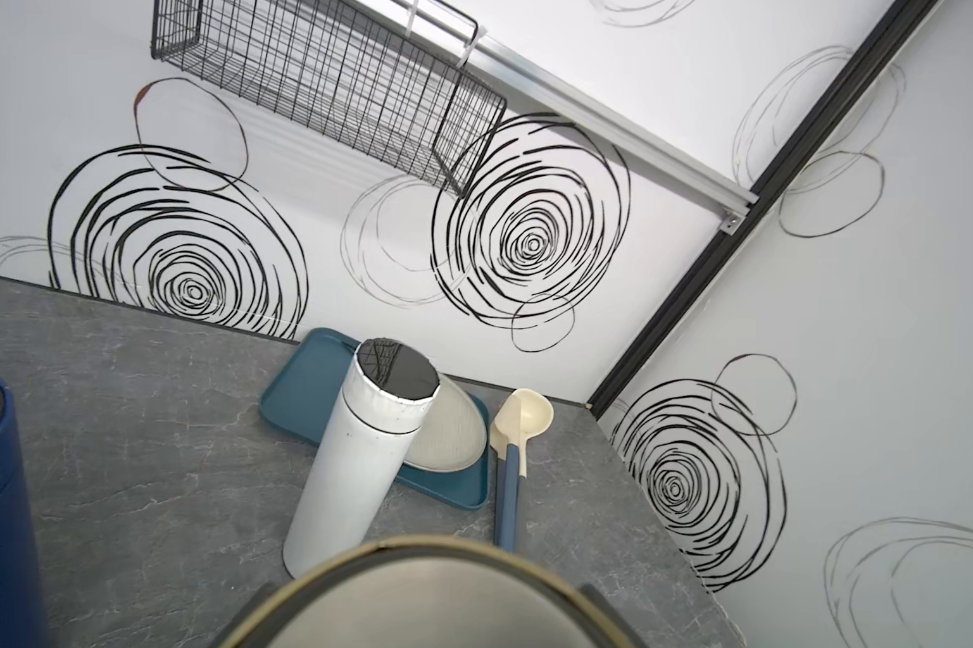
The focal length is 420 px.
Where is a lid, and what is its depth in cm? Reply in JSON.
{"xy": [396, 367], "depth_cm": 29.4}
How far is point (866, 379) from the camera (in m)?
0.53
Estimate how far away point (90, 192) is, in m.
0.51
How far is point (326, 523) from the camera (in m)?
0.34
